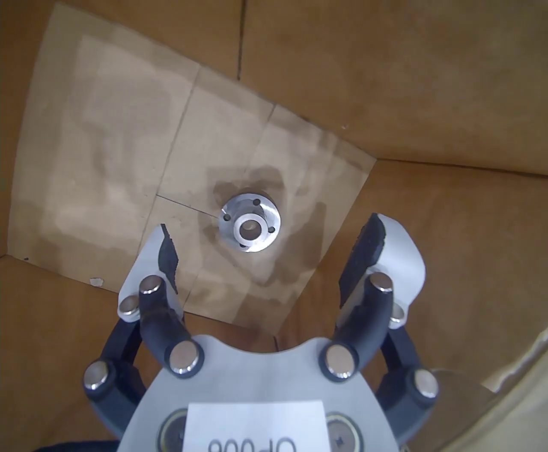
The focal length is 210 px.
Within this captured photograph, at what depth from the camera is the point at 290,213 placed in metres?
0.198

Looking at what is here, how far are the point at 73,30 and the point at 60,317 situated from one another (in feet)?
0.726

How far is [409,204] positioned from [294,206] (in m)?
0.093

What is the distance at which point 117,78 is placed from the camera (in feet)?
0.481

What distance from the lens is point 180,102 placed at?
0.157 m

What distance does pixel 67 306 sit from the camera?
0.171 meters

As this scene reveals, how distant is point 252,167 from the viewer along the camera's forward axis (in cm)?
18.0

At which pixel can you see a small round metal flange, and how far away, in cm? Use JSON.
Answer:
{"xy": [249, 227], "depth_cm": 18.9}

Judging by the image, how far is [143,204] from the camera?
18.0cm

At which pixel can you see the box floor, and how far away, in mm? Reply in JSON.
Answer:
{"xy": [107, 150], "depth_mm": 162}

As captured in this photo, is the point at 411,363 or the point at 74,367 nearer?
the point at 411,363

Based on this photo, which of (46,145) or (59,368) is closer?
(59,368)

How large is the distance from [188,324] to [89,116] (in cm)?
20.6

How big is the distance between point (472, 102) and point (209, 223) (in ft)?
0.604

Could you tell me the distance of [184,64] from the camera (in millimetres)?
149

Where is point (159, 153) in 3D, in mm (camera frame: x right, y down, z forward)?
(-86, -55, 168)

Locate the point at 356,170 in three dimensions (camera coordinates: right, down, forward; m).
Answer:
(0.087, -0.047, 0.191)

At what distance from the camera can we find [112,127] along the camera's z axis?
0.157 meters

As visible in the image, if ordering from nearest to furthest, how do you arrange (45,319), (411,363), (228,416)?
(228,416)
(411,363)
(45,319)
